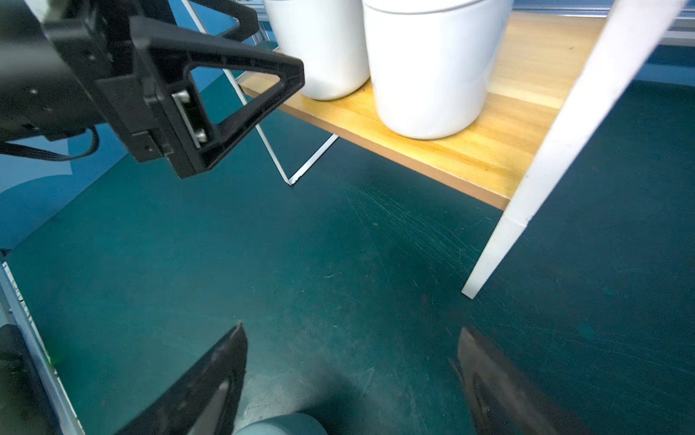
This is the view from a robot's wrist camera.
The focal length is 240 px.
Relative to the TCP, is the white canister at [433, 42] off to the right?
Yes.
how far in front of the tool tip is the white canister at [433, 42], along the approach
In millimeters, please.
Close to 77 mm.
